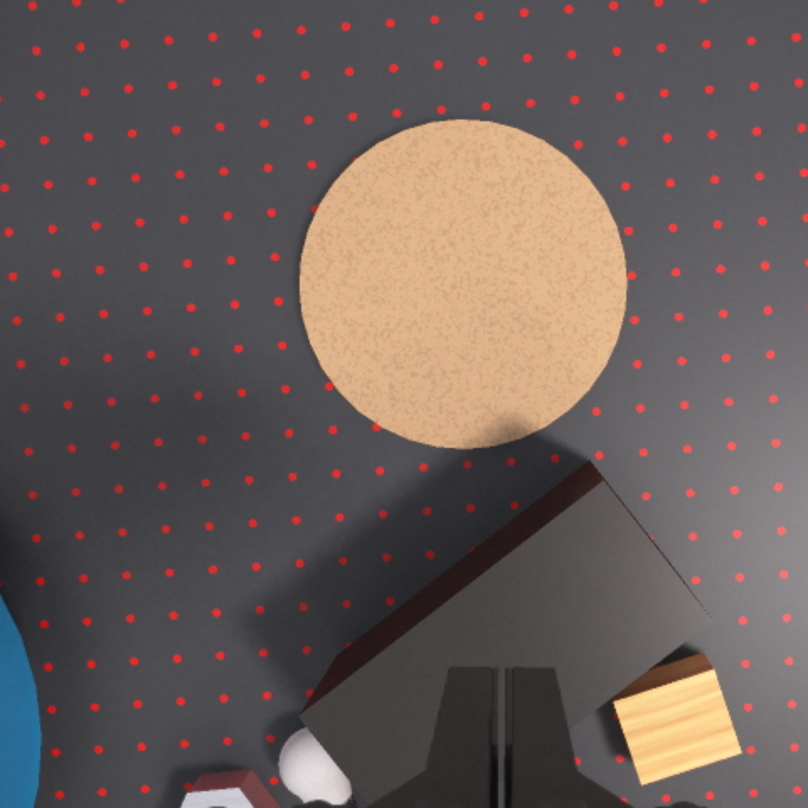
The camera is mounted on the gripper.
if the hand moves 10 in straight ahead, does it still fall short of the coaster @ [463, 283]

no

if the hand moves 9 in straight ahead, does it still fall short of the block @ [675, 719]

no

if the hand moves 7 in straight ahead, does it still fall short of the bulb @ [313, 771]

no

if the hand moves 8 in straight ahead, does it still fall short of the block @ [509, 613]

no

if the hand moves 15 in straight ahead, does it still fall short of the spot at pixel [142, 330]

no

